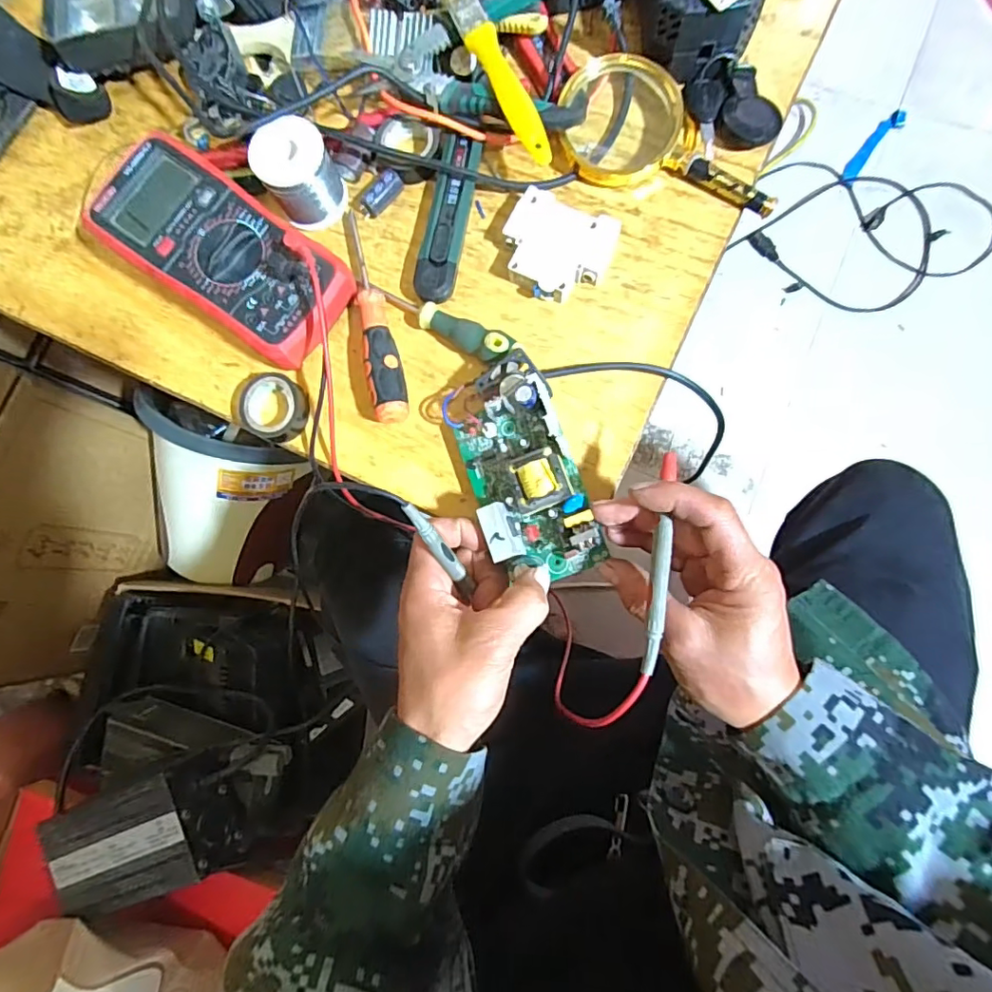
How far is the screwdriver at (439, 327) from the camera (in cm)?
38.9
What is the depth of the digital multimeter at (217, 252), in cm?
39.2
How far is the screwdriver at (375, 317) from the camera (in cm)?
39.3
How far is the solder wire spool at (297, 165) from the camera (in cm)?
39.8
